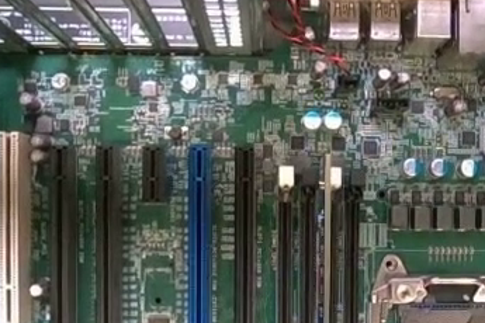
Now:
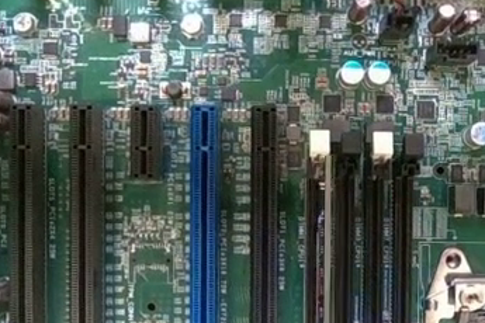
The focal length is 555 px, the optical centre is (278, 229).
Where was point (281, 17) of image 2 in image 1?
[258, 76]
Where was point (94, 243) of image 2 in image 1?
[115, 251]
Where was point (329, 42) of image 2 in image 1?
[295, 95]
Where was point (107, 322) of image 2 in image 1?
[124, 312]
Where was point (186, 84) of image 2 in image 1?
[184, 128]
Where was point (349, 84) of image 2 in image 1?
[310, 129]
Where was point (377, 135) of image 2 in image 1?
[331, 169]
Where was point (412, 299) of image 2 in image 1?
[359, 294]
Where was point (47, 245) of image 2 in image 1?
[77, 252]
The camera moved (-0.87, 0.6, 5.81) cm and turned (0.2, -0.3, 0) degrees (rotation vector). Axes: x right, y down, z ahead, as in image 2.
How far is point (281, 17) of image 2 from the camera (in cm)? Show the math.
In image 1: (258, 76)
Lens distortion: small
Without the rotation = (258, 76) rotated by (-0.2, 0.3, 0) degrees = (261, 78)
Parallax in y = 78 − 17 = 61 px
Pixels from centre = 78 − 229 = -151 px
Depth = (focal length × move down − pixels from centre × move ahead) ÷ parallax = (555 × 0.6 − (-151) × 5.81) ÷ 61 = (333 − (-877.31)) ÷ 61 = 1210.31 ÷ 61 = 19.8 cm
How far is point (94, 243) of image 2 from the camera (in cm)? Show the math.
In image 1: (115, 251)
Lens distortion: small
Without the rotation = (115, 251) rotated by (-0.2, 0.3, 0) degrees = (118, 253)
Parallax in x = 118 − 94 = 24 px
Pixels from centre = 118 − 278 = -160 px
Depth = (focal length × move right − pixels from centre × move ahead) ÷ parallax = (555 × (-0.87) − (-160) × 5.81) ÷ 24 = (-482.85 − (-929.6)) ÷ 24 = 446.75 ÷ 24 = 18.6 cm
